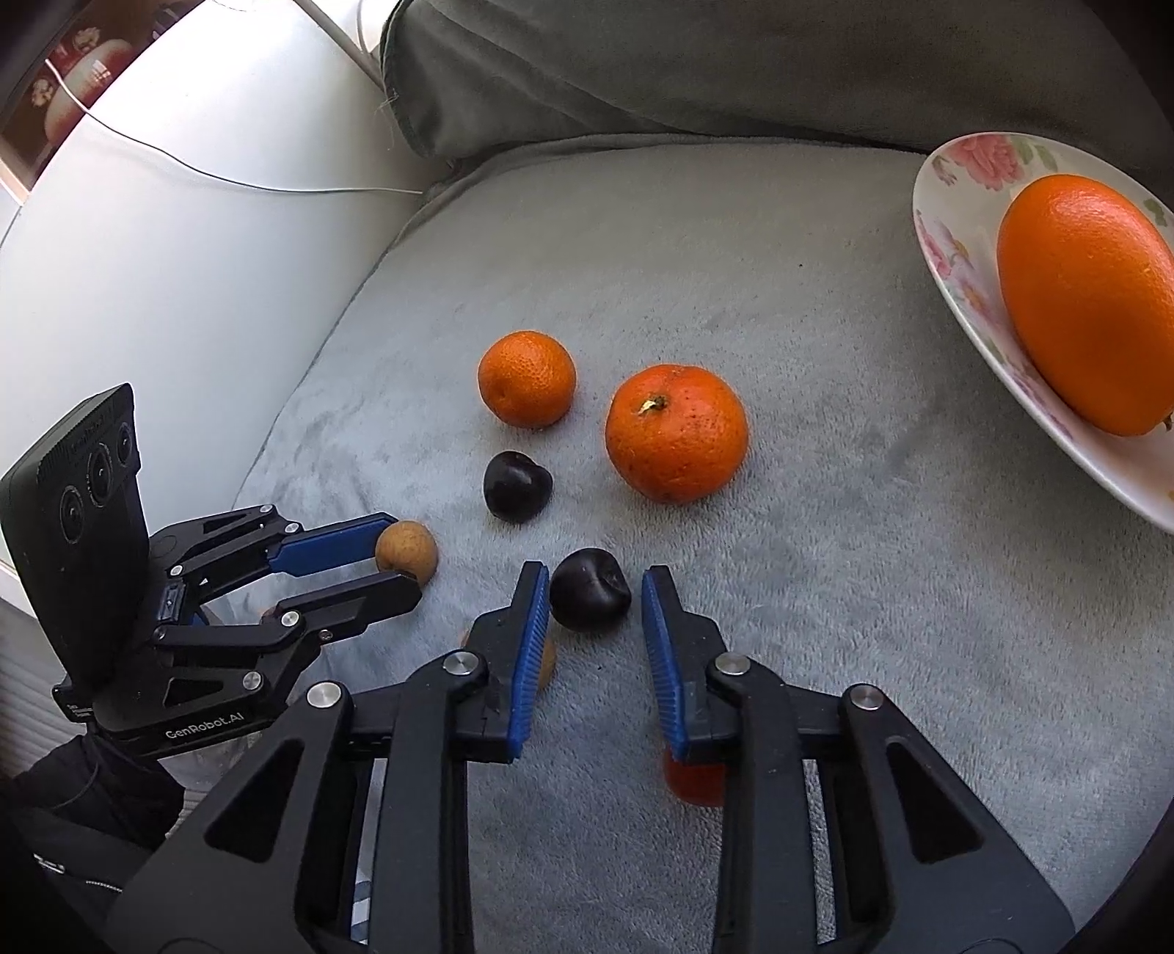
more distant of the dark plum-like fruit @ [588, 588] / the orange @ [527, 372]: the orange
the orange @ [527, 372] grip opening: 4 centimeters
